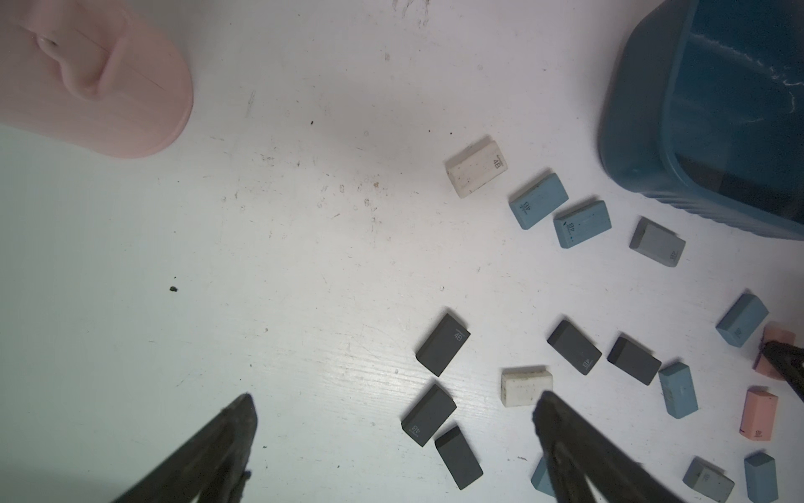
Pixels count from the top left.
How far away from the fingertips is the pink cup at pixel (109, 109)?
Answer:
The distance separating the pink cup at pixel (109, 109) from the fingertips is 0.201 m.
